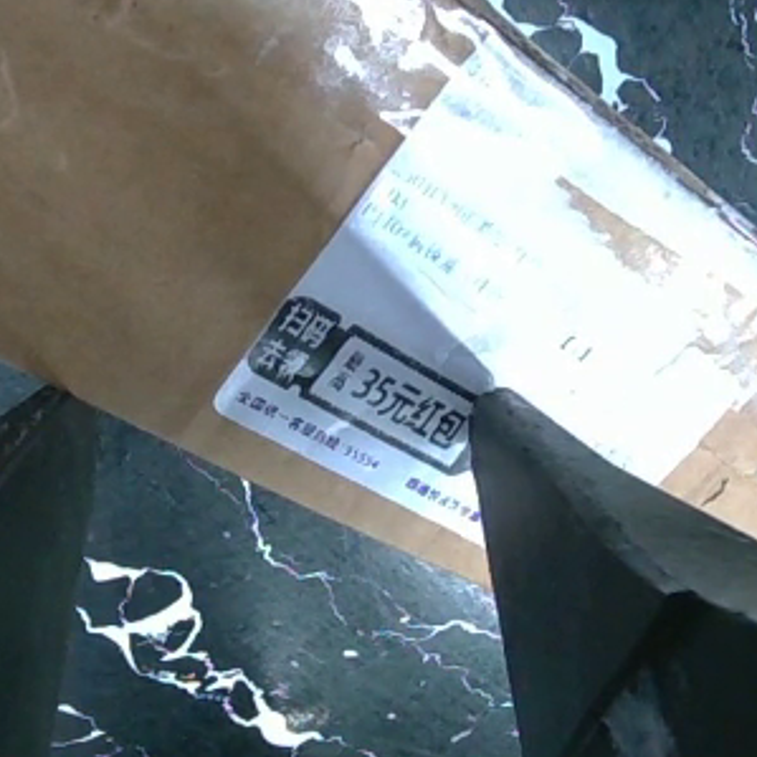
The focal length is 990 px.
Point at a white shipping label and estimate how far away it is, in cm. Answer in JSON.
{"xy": [469, 279], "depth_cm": 13.4}
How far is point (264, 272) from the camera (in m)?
0.128
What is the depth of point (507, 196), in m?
0.131
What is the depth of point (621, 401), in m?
0.150
